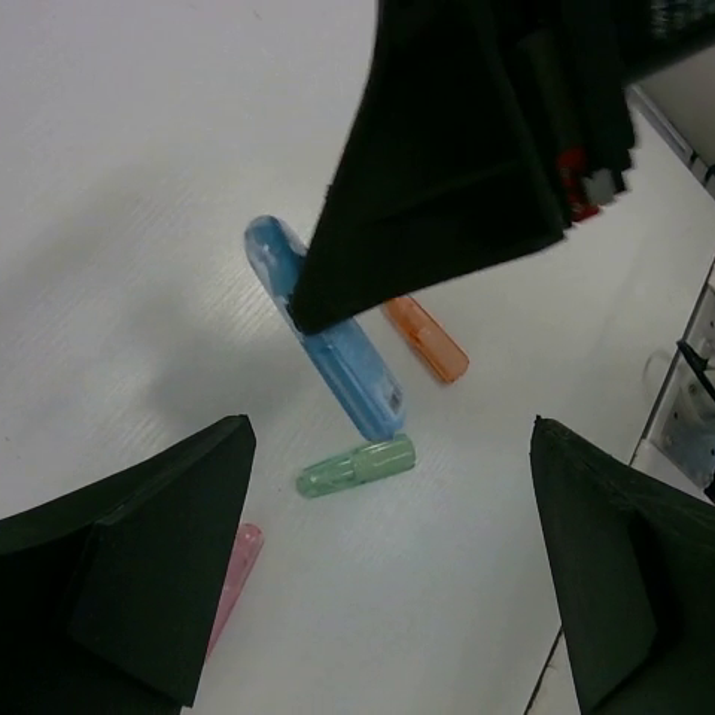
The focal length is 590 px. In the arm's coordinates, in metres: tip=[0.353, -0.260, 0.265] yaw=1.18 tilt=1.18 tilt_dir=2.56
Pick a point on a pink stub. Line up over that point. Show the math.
Pink stub: at (249, 539)
Spot straight below the gripper: (232, 483)
Offset right in the picture ≈ 0.012 m
Offset up in the picture ≈ -0.035 m
Picture right, in the arm's axes = (cos(yaw), sin(yaw)) = (cos(1.18), sin(1.18)) = (0.381, 0.925)
Picture up, in the arm's axes = (-sin(yaw), cos(yaw)) = (-0.925, 0.381)
Move = offset right × picture right + offset up × picture up = 0.012 × (0.381, 0.925) + (-0.035) × (-0.925, 0.381) = (0.037, -0.002) m
Target = tip + move = (0.353, -0.260) + (0.037, -0.002) = (0.390, -0.262) m
Length of the move = √(0.037² + (-0.002)²) = 0.037 m
Lined up to begin with (within 0.02 m)? 0.037 ≥ 0.02, so no
